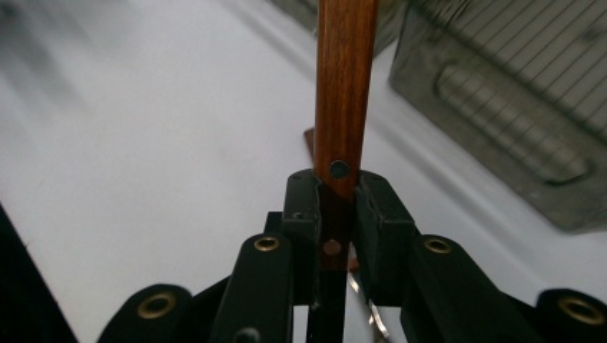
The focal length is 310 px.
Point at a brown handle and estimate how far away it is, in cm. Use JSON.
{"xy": [347, 16], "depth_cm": 7.4}
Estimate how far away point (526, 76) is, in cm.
21.3
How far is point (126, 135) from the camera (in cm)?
24.2
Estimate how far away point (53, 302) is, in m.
0.212
